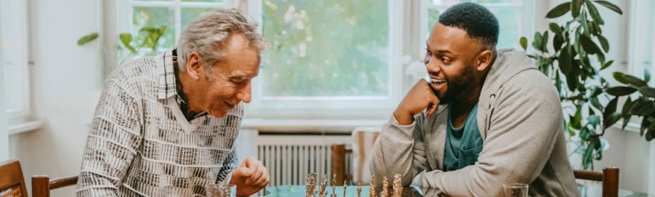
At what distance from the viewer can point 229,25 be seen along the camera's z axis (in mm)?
1612

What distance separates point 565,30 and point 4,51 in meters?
2.81

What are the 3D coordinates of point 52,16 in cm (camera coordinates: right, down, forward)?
(-153, -46, 374)

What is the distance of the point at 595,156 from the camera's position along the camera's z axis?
3.53 metres

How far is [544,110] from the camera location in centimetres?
181

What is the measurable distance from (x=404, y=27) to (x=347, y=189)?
218cm

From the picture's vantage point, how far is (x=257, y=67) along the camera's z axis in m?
1.66

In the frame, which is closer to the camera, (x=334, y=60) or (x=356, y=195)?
(x=356, y=195)

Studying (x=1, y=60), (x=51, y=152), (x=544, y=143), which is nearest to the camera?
(x=544, y=143)

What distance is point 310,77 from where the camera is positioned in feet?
13.6

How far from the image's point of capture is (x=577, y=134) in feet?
13.0

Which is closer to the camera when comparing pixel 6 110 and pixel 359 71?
pixel 6 110

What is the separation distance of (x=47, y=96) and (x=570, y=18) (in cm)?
298

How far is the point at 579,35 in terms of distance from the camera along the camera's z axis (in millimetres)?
3028

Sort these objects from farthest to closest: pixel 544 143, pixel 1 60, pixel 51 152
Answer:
pixel 51 152 → pixel 1 60 → pixel 544 143

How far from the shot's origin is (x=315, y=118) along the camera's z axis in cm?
413

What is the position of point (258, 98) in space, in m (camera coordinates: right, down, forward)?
(-0.42, 0.00, 4.14)

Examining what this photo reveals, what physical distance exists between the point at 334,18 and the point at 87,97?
1512 millimetres

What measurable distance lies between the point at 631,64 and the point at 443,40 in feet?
6.37

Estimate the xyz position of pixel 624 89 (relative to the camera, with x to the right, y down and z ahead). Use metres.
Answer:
(1.23, -0.04, 2.80)

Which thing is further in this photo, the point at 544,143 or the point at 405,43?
the point at 405,43

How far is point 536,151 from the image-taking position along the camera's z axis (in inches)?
70.3

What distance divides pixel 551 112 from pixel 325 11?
8.02ft
